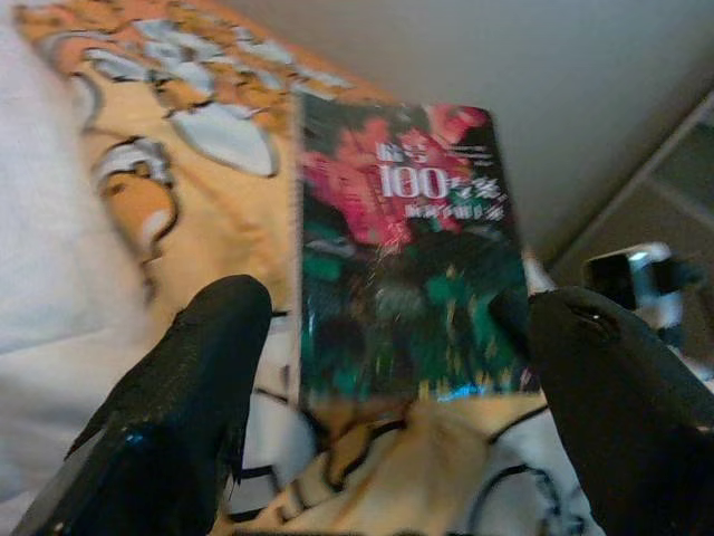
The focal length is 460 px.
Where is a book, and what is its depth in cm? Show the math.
Pixel: (409, 242)
Endpoints: (302, 248), (520, 247)
Size in the image = √((520 - 302)² + (248 - 247)²) = 218 px
True size ≈ 13.4 cm
Depth = focal length × true size / size in the image = 460 × 13.4 / 218 = 28.3 cm
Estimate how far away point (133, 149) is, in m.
0.397
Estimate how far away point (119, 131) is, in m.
0.410
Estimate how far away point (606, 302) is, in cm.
8.4
